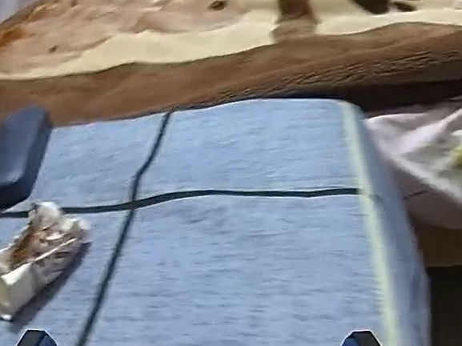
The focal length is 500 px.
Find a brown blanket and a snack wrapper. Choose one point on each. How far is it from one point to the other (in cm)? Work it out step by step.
Brown blanket: pixel (375, 23), depth ≈ 69.1 cm
Snack wrapper: pixel (15, 272), depth ≈ 27.2 cm
Offset in the image plane ≈ 51.2 cm
Depth offset = 69.1 − 27.2 = 41.9 cm
Straight-line distance = √(offset in the image plane² + depth offset²) = √(51.2² + 41.9²) = 66.2 cm
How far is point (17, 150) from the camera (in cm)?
41.3
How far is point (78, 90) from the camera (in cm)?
68.0
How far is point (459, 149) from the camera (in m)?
0.451
